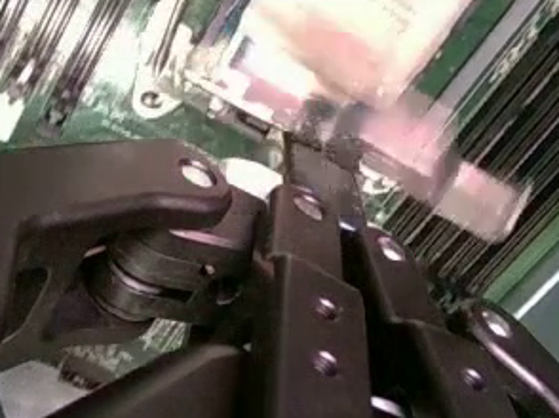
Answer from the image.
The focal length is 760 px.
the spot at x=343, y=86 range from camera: 18 centimeters
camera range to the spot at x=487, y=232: 21 centimeters
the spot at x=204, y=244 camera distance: 11 centimeters
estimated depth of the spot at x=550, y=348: 21 centimeters
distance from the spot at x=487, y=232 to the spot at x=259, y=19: 9 centimeters
